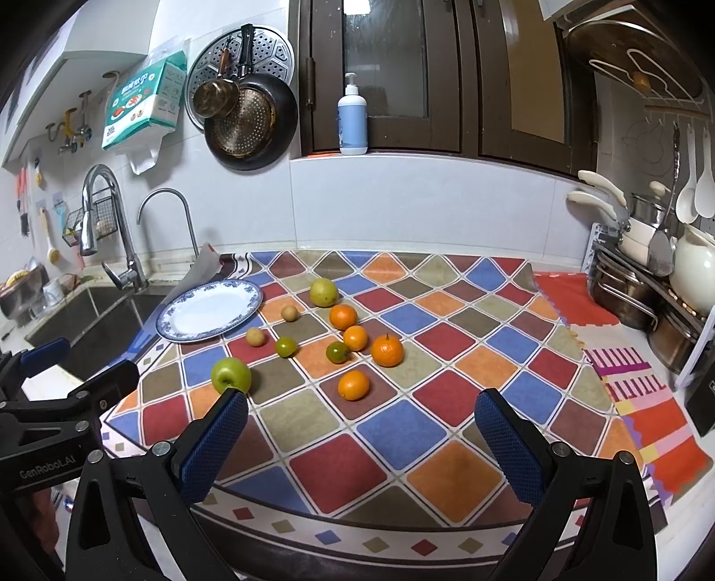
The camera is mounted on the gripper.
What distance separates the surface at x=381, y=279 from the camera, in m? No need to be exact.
0.56
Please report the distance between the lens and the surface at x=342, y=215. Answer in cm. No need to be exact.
57
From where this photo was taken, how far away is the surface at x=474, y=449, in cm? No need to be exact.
23
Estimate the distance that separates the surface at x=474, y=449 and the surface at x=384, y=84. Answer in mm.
694
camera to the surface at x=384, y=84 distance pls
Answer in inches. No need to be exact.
19
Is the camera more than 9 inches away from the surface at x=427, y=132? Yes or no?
Yes.
